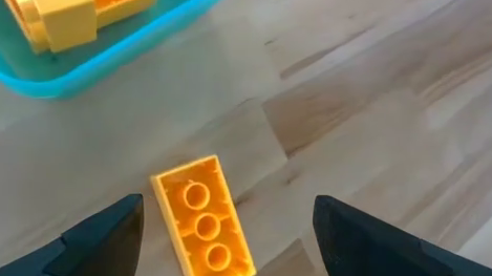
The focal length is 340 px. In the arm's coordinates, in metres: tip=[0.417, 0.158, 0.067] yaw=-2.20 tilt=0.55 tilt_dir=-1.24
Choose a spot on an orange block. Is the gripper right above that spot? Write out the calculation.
Orange block: pixel (191, 187)
Where the gripper would land: (184, 204)
Offset right in the picture ≈ 0.004 m
Offset up in the picture ≈ 0.008 m
Picture right, in the arm's axes = (cos(yaw), sin(yaw)) = (cos(-2.20), sin(-2.20)) = (-0.589, -0.808)
Picture up, in the arm's axes = (-sin(yaw), cos(yaw)) = (0.808, -0.589)
Move = offset right · picture right + offset up · picture up = 0.004 · (-0.589, -0.808) + 0.008 · (0.808, -0.589) = (0.004, -0.008) m
Goal = tip + move = (0.417, 0.158) + (0.004, -0.008) = (0.421, 0.150) m
Length of the move = √(0.004² + (-0.008)²) = 0.009 m
Lined up (within 0.02 m)? 0.009 < 0.02, so yes
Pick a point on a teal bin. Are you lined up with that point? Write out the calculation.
Teal bin: pixel (109, 51)
Where the gripper would land: (184, 204)
Offset right in the picture ≈ -0.039 m
Offset up in the picture ≈ 0.052 m
Picture right, in the arm's axes = (cos(yaw), sin(yaw)) = (cos(-2.20), sin(-2.20)) = (-0.589, -0.808)
Picture up, in the arm's axes = (-sin(yaw), cos(yaw)) = (0.808, -0.589)
Move = offset right · picture right + offset up · picture up = -0.039 · (-0.589, -0.808) + 0.052 · (0.808, -0.589) = (0.065, 0.001) m
Goal = tip + move = (0.417, 0.158) + (0.065, 0.001) = (0.482, 0.159) m
Length of the move = √(0.065² + 0.001²) = 0.065 m
Lined up (within 0.02 m)? 0.065 ≥ 0.02, so no
